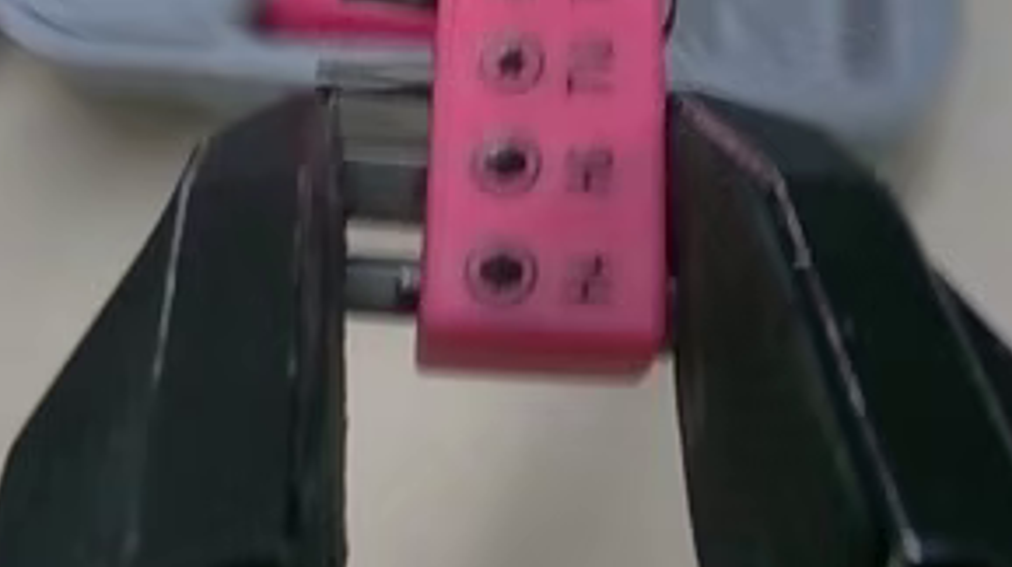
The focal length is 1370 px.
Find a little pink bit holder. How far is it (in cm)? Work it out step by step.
Position in the image: (534, 75)
Edges: (434, 59), (662, 67)
Apparent size = √((662 - 434)² + (67 - 59)²) = 228 px
True size ≈ 1.6 cm
Depth = focal length · true size / apparent size = 1370 · 1.6 / 228 = 9.6 cm
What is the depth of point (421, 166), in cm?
9.3
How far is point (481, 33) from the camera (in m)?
0.10
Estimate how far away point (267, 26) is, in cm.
17.1
